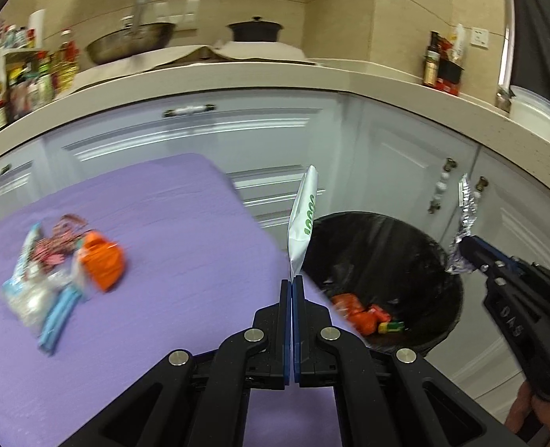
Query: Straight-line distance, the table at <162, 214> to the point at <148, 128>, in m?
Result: 0.321
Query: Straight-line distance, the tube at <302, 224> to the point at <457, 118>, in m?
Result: 0.375
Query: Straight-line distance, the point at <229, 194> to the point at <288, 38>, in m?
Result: 1.013
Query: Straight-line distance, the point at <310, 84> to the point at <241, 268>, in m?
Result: 0.504
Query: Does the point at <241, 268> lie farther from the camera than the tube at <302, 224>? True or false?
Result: True
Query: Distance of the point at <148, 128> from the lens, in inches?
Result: 18.4
